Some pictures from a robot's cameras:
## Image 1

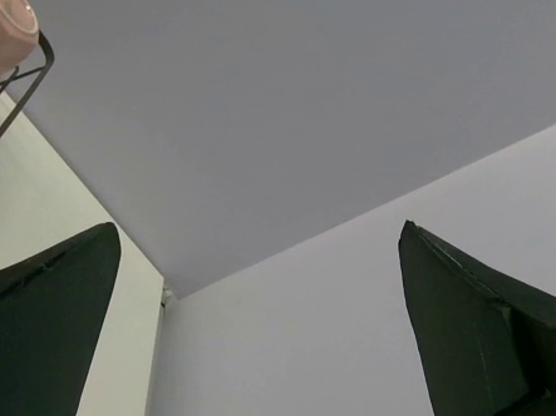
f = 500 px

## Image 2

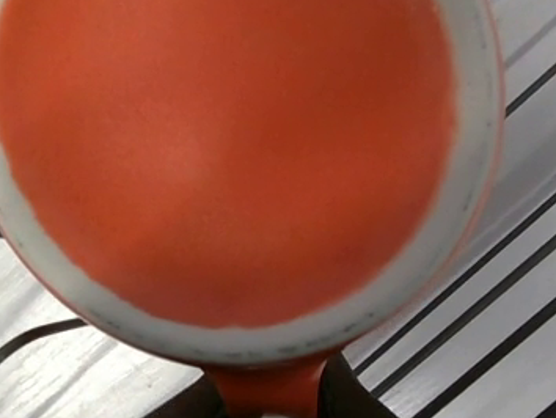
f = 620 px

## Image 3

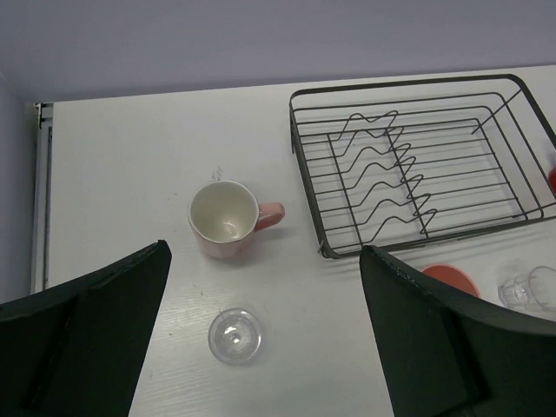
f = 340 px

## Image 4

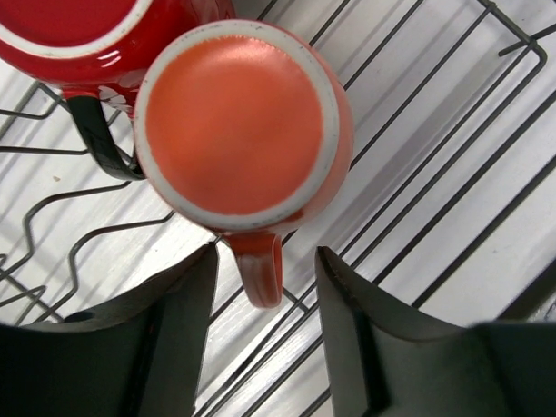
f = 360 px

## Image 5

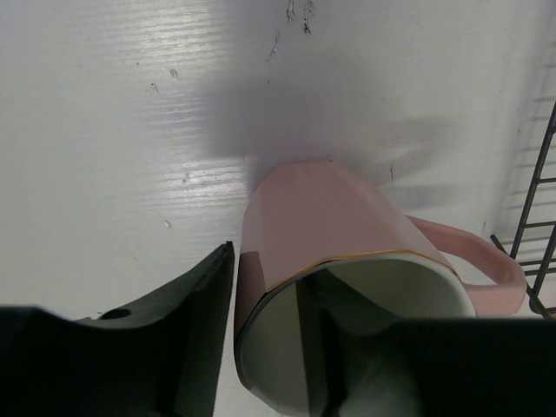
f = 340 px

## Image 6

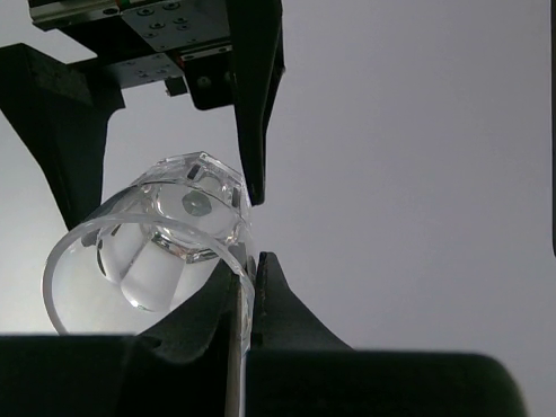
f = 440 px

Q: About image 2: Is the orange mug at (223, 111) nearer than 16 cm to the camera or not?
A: yes
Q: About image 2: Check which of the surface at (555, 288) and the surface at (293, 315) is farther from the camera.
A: surface at (555, 288)
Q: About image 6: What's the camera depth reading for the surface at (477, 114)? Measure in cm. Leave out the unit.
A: 54.9
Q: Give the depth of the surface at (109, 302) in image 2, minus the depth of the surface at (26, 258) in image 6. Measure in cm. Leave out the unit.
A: -83.1
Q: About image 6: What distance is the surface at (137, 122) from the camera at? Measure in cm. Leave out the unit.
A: 72.2
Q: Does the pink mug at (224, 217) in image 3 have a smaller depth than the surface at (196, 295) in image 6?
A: no
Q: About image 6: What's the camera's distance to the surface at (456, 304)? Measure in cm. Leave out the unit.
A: 59.5
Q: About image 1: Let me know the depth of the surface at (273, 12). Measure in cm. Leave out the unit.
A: 54.6
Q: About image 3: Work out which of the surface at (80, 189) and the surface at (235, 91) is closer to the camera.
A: surface at (80, 189)
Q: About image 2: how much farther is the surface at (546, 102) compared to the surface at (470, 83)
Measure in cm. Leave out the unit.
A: 13.4
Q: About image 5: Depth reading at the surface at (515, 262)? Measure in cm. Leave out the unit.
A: 13.9
